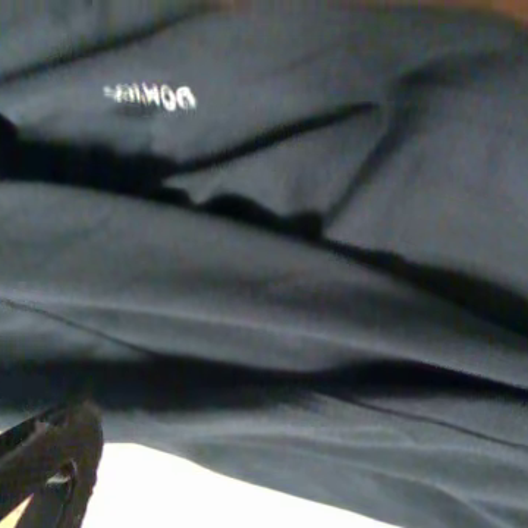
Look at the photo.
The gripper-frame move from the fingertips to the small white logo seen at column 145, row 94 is seven centimetres to the left, five centimetres up and twelve centimetres forward.
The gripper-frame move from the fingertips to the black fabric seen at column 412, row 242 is three centimetres to the right, zero centimetres up and nine centimetres forward.
